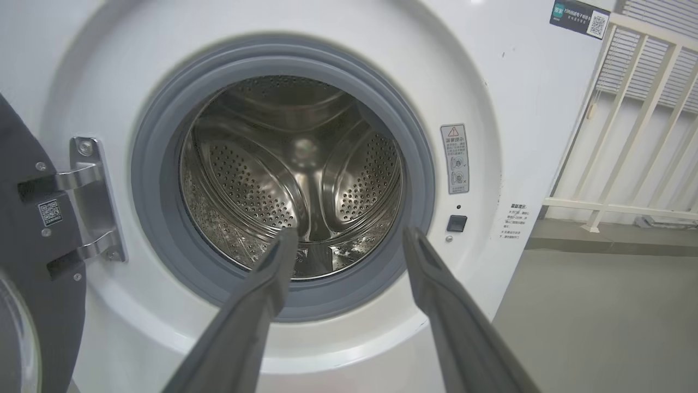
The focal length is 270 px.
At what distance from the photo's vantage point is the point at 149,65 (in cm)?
23.1

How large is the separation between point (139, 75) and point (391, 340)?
428 mm

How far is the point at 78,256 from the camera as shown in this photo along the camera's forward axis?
0.822ft

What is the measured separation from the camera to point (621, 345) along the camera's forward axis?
0.743 meters

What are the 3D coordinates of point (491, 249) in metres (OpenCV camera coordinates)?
(0.181, 0.075, 0.332)

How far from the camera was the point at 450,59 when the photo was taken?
0.830 feet

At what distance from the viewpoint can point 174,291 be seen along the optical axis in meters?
0.323

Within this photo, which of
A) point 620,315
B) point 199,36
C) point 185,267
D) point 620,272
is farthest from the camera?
point 620,272

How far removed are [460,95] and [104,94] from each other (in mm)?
340

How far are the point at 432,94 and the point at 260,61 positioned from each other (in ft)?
0.552

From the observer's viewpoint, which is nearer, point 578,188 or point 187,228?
point 187,228

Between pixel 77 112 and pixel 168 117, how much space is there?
0.084 metres

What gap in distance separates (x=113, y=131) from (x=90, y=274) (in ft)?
0.554

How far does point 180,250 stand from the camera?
30.8 cm

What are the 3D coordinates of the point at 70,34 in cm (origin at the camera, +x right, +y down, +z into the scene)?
(-22.5, -12.7, 20.2)

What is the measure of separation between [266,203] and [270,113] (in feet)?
0.732

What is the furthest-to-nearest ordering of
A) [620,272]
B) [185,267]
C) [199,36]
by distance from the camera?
[620,272] → [185,267] → [199,36]

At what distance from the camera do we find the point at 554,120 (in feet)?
0.911

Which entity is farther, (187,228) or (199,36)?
(187,228)

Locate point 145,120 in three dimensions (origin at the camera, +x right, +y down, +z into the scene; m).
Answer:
(-0.190, -0.065, 0.246)

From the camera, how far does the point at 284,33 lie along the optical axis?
0.233 metres

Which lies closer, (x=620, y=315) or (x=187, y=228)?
(x=187, y=228)

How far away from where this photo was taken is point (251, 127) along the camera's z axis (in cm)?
57.8
